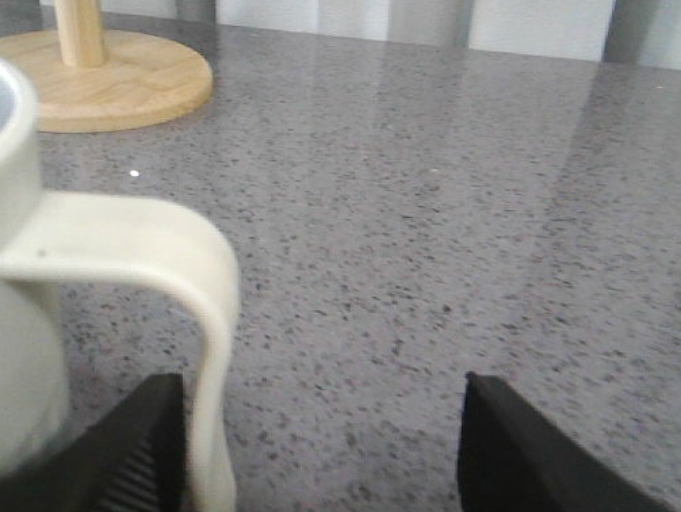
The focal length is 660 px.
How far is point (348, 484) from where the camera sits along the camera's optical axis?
0.518 ft

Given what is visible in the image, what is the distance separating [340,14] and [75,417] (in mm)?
383

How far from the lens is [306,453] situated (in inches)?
6.49

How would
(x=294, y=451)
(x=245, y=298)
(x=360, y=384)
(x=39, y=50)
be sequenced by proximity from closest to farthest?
1. (x=294, y=451)
2. (x=360, y=384)
3. (x=245, y=298)
4. (x=39, y=50)

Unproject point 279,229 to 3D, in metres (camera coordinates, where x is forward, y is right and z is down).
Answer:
(0.253, -0.023, -0.010)

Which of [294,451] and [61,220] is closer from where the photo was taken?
[61,220]

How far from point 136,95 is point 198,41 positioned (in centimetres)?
13.4

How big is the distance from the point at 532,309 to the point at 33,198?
0.17 m

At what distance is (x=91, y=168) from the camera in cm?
28.5

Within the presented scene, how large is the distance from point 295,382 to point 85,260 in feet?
0.36

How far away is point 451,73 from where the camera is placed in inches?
16.78

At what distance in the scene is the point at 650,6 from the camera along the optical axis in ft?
1.53

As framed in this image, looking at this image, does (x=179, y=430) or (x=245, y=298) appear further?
(x=245, y=298)

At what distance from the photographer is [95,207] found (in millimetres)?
90

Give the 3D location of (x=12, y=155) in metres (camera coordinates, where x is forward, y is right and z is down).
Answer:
(0.081, -0.040, -0.012)

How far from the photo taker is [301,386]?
0.18m

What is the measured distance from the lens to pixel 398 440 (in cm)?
17.0

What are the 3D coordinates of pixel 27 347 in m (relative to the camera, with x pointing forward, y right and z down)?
(0.090, -0.043, 0.012)

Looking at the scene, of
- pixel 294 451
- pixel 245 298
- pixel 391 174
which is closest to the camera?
pixel 294 451

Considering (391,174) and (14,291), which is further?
(391,174)

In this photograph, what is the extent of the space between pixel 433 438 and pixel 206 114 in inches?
9.02

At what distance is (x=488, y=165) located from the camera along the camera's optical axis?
0.31 metres

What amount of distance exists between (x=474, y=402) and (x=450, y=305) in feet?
0.37
